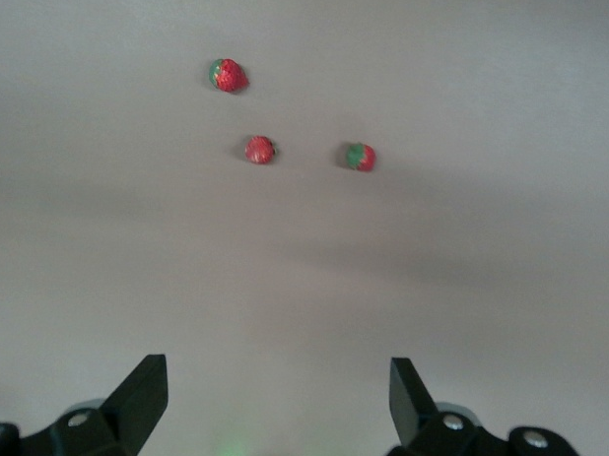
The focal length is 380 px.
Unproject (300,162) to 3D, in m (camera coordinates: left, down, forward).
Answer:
(0.005, -0.076, 0.446)

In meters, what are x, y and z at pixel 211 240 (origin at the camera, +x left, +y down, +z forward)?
(0.116, 0.016, 0.477)

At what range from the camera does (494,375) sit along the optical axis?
57.8 centimetres

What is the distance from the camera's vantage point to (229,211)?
0.465 metres

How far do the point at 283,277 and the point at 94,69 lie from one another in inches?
12.57

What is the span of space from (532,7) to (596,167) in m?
0.209

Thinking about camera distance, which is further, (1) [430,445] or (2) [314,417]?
(2) [314,417]

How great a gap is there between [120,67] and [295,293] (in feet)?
1.097

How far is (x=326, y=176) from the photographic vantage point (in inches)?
17.85

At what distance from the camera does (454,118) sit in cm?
43.4

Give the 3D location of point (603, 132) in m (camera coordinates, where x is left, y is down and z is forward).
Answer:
(-0.355, -0.114, 0.446)

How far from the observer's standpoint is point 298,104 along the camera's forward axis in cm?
42.2

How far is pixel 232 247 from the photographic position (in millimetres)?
482

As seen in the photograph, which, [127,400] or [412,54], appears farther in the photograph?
[412,54]

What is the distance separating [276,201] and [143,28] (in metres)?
0.230

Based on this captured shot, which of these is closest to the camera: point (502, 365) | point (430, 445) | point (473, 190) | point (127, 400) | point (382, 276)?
point (430, 445)

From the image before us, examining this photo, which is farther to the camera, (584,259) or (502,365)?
(502,365)

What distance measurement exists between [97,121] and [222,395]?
1.352 ft

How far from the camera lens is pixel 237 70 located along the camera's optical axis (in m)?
0.394

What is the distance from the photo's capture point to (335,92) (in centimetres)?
41.9

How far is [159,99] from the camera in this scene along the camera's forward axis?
0.414 metres

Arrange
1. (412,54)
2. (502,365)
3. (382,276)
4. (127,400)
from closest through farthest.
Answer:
(127,400), (412,54), (382,276), (502,365)

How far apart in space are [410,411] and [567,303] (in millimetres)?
540
